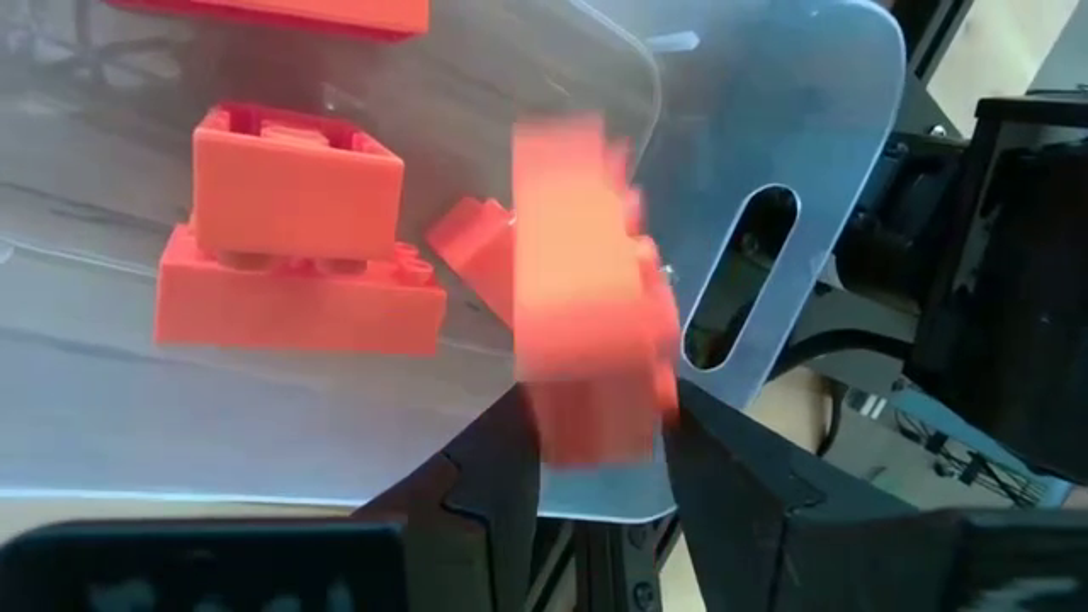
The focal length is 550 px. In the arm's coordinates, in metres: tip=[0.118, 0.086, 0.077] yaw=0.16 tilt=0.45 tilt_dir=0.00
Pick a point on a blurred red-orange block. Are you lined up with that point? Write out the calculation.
Blurred red-orange block: pixel (585, 323)
Spot straight below the gripper: (606, 401)
Gap right in the image: about -0.008 m
Gap up in the image: about 0.021 m
Image right, in the arm's axes = (cos(yaw), sin(yaw)) = (cos(0.16), sin(0.16)) = (0.987, 0.159)
Image up, in the arm's axes = (-sin(yaw), cos(yaw)) = (-0.159, 0.987)
Move = gap right * image right + gap up * image up = -0.008 * (0.987, 0.159) + 0.021 * (-0.159, 0.987) = (-0.011, 0.019) m
Goal = tip + move = (0.118, 0.086) + (-0.011, 0.019) = (0.107, 0.105) m
Distance to move = sqrt((-0.011)^2 + 0.019^2) = 0.022 m
Lined up (within 0.02 m)? 0.022 >= 0.02, so no
